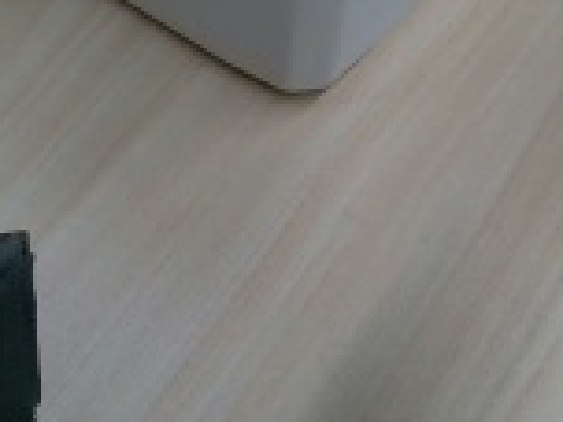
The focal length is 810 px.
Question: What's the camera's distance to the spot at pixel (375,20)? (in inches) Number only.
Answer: 7.9

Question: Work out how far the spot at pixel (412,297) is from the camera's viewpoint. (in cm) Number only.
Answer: 18.5

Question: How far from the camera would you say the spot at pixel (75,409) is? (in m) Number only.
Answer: 0.169

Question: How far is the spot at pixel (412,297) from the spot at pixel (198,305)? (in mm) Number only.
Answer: 49

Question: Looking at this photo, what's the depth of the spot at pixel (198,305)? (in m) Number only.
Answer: 0.182

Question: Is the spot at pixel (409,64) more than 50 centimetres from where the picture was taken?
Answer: no

